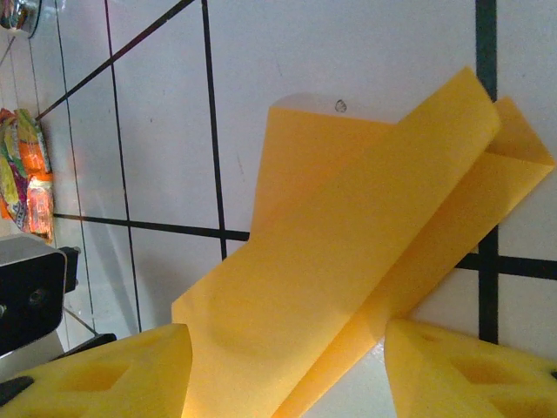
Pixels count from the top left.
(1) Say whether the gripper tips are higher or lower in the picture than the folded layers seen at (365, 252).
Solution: In the picture, the gripper tips appear lower than the folded layers seen at (365, 252).
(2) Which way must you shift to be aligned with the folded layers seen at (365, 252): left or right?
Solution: Right, as far as I can tell.
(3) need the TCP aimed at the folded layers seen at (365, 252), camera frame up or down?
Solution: The gripper should go up.
